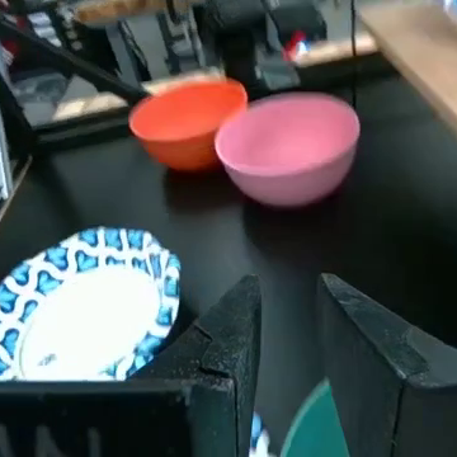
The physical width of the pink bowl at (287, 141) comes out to 14.5 cm.
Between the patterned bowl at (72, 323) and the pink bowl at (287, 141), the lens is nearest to the patterned bowl.
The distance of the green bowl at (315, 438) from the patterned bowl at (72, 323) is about 25.9 cm.
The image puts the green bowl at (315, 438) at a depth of 21.2 cm.
